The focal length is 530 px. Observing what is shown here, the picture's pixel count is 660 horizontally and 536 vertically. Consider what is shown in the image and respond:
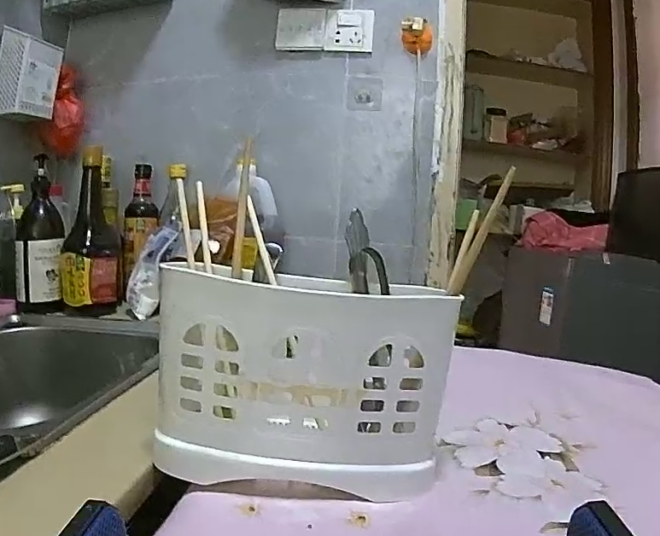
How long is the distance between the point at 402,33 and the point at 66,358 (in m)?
0.76

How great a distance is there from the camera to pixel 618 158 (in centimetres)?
191.9

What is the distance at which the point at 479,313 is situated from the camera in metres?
1.87

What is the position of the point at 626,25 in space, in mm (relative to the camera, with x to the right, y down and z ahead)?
(1224, -1092, 1805)

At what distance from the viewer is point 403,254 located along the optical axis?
2.987ft

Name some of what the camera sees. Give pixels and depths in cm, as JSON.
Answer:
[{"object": "white slotted holder", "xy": [305, 391], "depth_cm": 29.1}, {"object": "sink", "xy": [14, 378], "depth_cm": 66.8}]

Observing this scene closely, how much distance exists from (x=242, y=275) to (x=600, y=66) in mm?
2189

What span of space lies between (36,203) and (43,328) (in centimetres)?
21.7

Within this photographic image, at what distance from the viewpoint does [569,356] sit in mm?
1229

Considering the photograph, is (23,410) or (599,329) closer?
(23,410)

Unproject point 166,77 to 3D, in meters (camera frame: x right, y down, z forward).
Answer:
(-0.307, -0.373, 0.925)

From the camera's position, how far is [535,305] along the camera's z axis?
4.629 ft

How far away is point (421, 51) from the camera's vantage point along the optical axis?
0.87m

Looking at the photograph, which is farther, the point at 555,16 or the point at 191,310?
the point at 555,16

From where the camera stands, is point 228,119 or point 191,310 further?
point 228,119

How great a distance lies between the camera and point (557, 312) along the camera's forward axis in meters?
1.27

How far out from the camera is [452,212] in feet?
2.97

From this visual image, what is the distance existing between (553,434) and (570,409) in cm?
7.8
